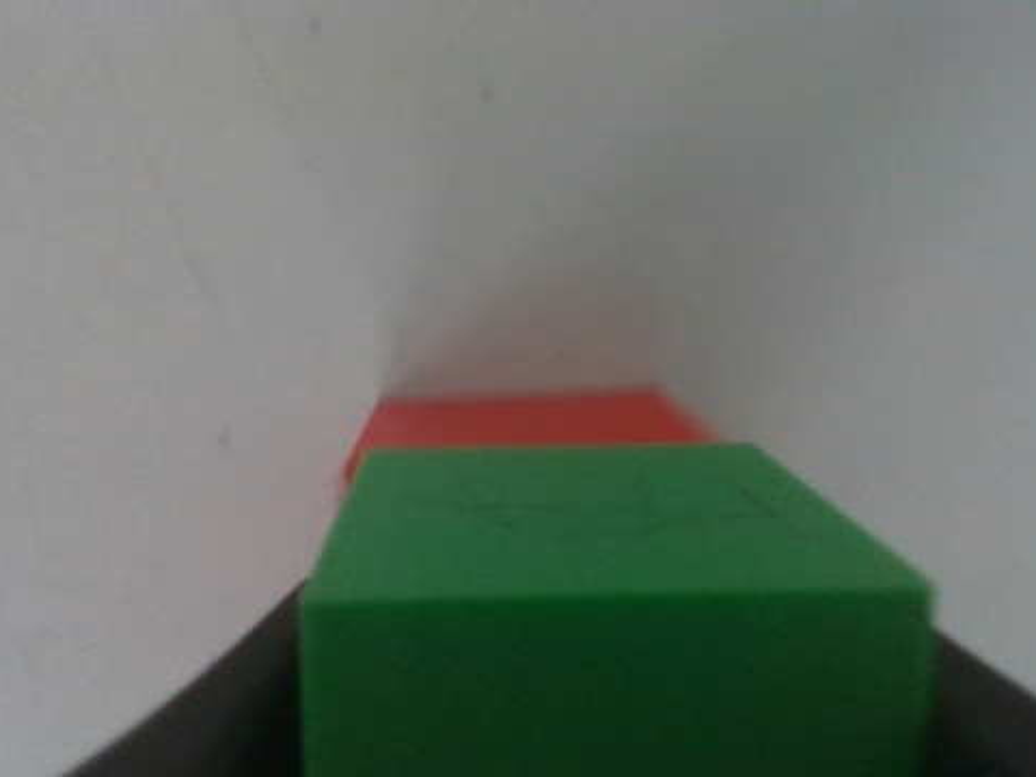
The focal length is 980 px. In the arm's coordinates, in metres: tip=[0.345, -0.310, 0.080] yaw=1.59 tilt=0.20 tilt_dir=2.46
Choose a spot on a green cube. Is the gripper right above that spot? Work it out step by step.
Green cube: at (609, 594)
Spot straight below the gripper: (526, 498)
Offset right in the image ≈ -0.002 m
Offset up in the image ≈ 0.020 m, after correcting for the viewing angle (in raw pixels, the point is below the landing spot)
Image right, in the arm's axes = (cos(yaw), sin(yaw)) = (cos(1.59), sin(1.59)) = (-0.019, 1.000)
Image up, in the arm's axes = (-sin(yaw), cos(yaw)) = (-1.000, -0.019)
Move = offset right × image right + offset up × image up = -0.002 × (-0.019, 1.000) + 0.020 × (-1.000, -0.019) = (-0.020, -0.002) m
New position = tip + move = (0.345, -0.310) + (-0.020, -0.002) = (0.325, -0.312) m
Length of the move = √((-0.020)² + (-0.002)²) = 0.02010 m
Lined up (within 0.02 m)? 0.02010 ≥ 0.02, so no
